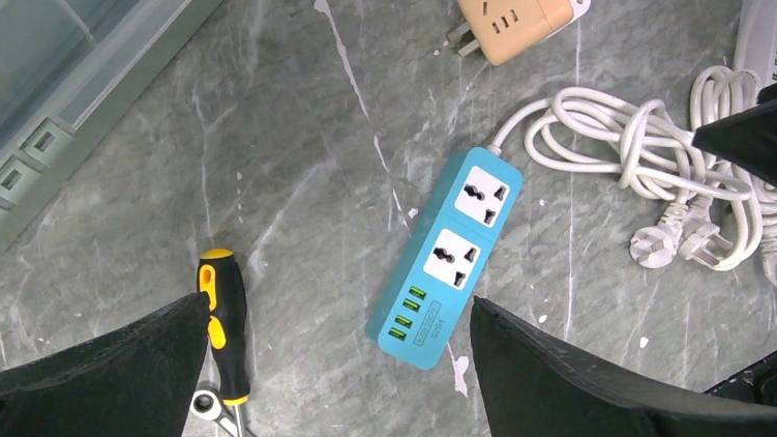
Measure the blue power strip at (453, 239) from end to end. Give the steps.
Physical size: about 15.8 cm
Endpoints: (395, 357), (495, 155)
Size in the image = sqrt((495 - 395)^2 + (357 - 155)^2) = 225 px
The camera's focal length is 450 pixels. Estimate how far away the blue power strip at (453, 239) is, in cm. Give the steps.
Distance from the camera = focal length * physical size / size in the image = 450 * 15.8 / 225 = 31.6 cm
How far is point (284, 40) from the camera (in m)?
0.309
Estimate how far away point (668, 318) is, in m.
0.397
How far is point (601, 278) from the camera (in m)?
0.378
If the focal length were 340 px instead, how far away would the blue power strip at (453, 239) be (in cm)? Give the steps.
Distance from the camera = focal length * physical size / size in the image = 340 * 15.8 / 225 = 23.9 cm
